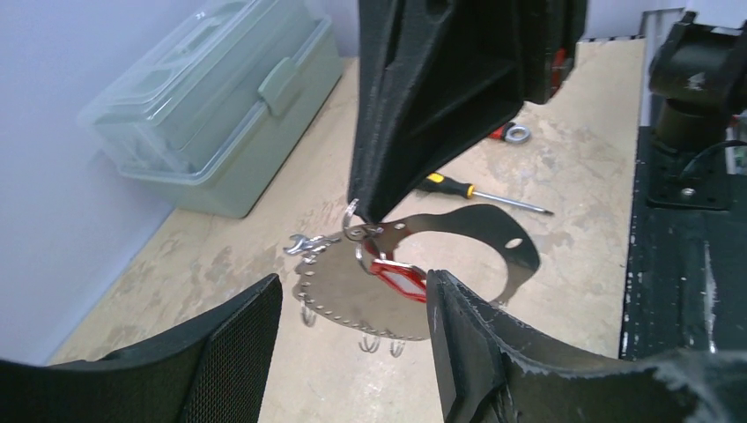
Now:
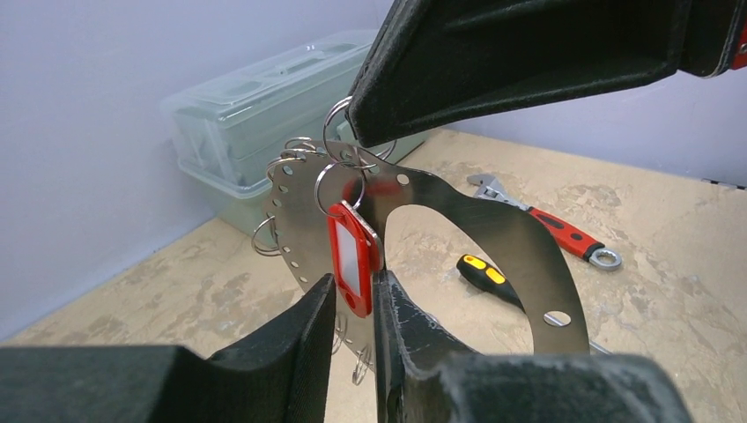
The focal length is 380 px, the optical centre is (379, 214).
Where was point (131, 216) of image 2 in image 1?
[95, 234]
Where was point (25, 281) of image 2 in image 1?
[25, 324]
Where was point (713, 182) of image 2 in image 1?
[591, 40]
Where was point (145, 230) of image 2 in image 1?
[114, 243]
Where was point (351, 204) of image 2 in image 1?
moved
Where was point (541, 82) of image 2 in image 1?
moved
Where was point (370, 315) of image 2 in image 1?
moved
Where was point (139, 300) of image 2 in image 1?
[141, 303]
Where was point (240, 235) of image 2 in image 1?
[206, 217]
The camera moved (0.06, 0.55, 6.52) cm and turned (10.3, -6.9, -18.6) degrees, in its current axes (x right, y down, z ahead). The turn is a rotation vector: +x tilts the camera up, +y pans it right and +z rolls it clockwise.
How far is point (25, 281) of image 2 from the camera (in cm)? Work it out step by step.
Match in image 1: (25, 324)
Lens distortion: small
Corrected for the turn = (25, 324) rotated by (-10.3, 6.9, 18.6) degrees = (65, 278)
Parallax in x = 65 - 25 = 40 px
Pixels from centre = 65 - 379 = -314 px
Depth = (focal length * move right - pixels from centre * move ahead) / parallax = (380 * 0.06 - (-314) * 6.52) / 40 = (22.8 - (-2047.28)) / 40 = 2070.08 / 40 = 51.8 cm
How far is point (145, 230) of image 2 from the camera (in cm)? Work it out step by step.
Match in image 1: (114, 243)
Lens distortion: small
Corrected for the turn = (114, 243) rotated by (-10.3, 6.9, 18.6) degrees = (168, 233)
Parallax in x = 168 - 145 = 23 px
Pixels from centre = 168 - 379 = -211 px
Depth = (focal length * move right - pixels from centre * move ahead) / parallax = (380 * 0.06 - (-211) * 6.52) / 23 = (22.8 - (-1375.72)) / 23 = 1398.52 / 23 = 60.8 cm
